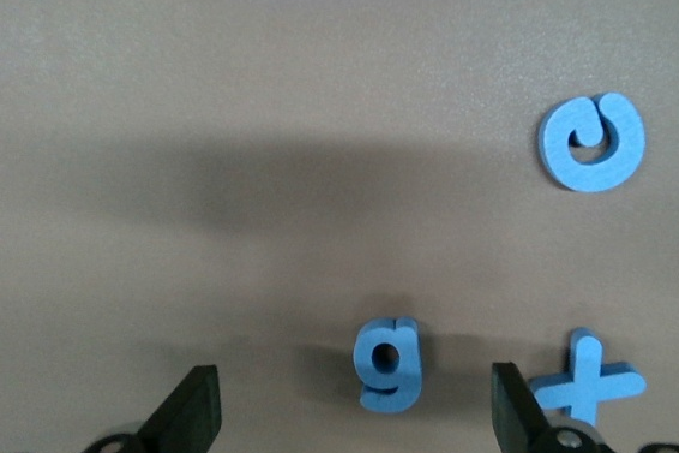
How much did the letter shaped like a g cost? The photo can't show that.
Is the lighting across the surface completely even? No, there are soft, darker shadows across parts of the surface.
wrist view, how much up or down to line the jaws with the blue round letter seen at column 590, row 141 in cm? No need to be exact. up by 8 cm
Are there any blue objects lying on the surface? Yes, there are.
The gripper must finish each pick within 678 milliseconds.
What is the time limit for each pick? Each pick must be finished within 678 milliseconds.
